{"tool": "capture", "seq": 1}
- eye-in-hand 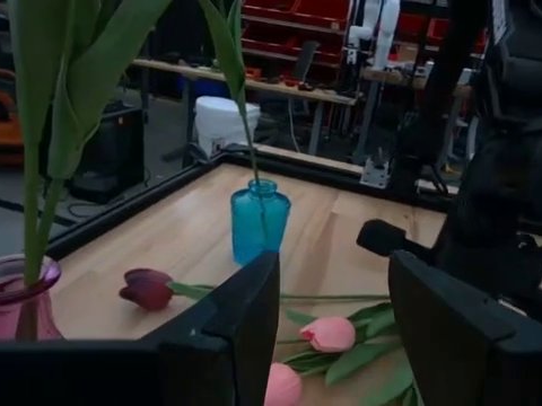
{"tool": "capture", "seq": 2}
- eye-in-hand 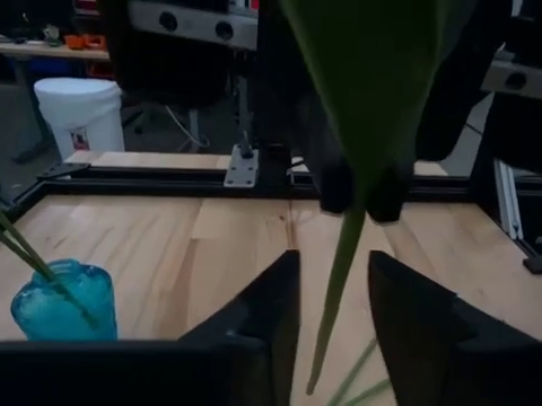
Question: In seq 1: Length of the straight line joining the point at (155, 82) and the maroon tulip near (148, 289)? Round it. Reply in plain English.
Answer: About 4.3 meters.

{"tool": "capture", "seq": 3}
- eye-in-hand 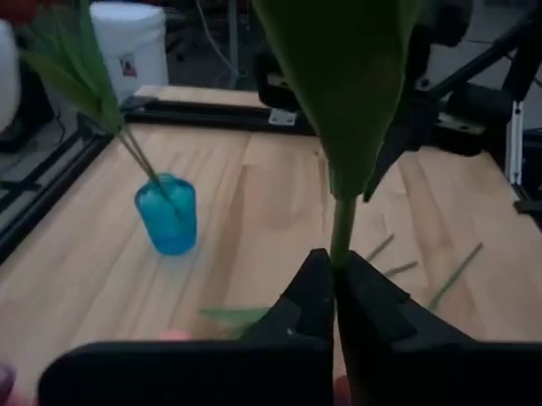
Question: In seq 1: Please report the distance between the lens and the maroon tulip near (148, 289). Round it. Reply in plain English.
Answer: About 0.4 meters.

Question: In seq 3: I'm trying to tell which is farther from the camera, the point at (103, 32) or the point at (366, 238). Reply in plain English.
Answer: the point at (103, 32)

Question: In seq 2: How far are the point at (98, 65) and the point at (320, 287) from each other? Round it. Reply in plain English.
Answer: Just about 2.8 meters.

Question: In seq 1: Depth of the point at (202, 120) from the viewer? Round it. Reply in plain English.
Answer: About 2.7 meters.

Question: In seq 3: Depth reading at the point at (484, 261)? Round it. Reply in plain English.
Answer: Approximately 0.5 meters.

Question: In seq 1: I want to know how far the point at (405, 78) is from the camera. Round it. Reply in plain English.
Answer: 2.4 meters, roughly.

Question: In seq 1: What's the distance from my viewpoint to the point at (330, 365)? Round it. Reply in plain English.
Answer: It's roughly 0.3 meters from the lens.

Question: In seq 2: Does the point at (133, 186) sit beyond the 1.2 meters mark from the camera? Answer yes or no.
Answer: No

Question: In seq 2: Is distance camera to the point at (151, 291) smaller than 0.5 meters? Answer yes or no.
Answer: Yes

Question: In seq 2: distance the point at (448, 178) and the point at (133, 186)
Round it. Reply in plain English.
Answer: I'd say 0.6 meters.

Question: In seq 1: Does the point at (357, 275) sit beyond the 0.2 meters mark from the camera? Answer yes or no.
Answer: Yes

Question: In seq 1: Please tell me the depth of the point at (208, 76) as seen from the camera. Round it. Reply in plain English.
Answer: Roughly 3.0 meters.

